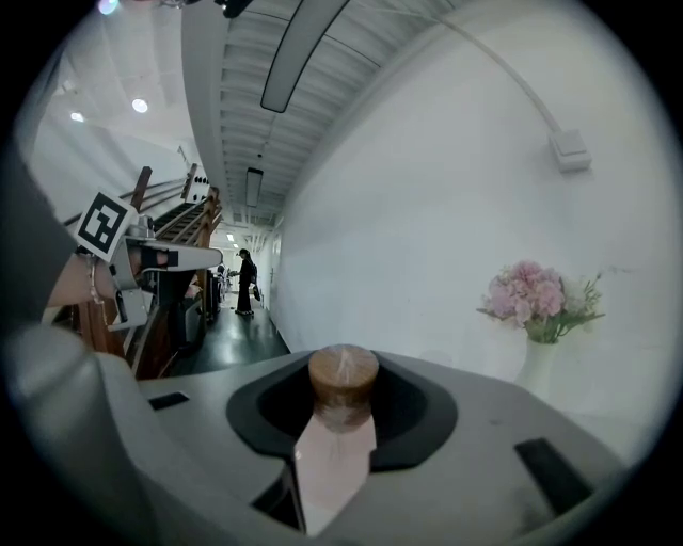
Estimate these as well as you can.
| point-to-point distance the spot at (x=243, y=292)–the person at (x=249, y=279) (metres) | 0.35 |
